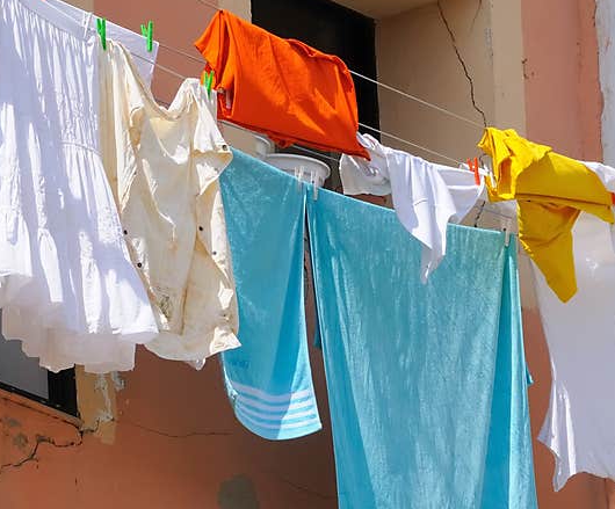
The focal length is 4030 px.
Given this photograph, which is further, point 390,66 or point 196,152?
point 390,66

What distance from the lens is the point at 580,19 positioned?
45.7 feet

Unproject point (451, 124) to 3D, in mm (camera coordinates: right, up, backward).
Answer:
(479, 431, -13394)

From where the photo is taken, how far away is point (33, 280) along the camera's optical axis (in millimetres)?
9110

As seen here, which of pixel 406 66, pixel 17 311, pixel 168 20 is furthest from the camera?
pixel 406 66

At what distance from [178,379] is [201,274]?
3.58 ft

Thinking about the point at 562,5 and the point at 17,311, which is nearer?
the point at 17,311

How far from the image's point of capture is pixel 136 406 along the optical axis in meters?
10.8

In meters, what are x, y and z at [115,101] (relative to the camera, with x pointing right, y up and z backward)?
(-0.48, 0.38, -10.07)

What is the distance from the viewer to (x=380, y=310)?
36.1 ft

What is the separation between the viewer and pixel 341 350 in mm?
10714

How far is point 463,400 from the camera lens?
11231 mm

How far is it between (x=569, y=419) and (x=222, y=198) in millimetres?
1728

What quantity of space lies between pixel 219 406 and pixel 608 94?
302cm

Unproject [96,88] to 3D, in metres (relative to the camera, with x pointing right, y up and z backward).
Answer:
(-0.52, 0.41, -10.01)

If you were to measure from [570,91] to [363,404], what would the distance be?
3.24m

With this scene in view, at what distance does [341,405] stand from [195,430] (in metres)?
0.57

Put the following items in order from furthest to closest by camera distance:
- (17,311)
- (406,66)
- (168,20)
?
(406,66) > (168,20) > (17,311)

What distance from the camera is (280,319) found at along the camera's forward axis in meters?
10.5

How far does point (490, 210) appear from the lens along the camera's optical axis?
11.7 m

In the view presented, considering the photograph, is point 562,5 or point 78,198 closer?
point 78,198

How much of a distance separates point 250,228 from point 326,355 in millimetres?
410

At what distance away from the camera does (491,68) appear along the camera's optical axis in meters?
13.4
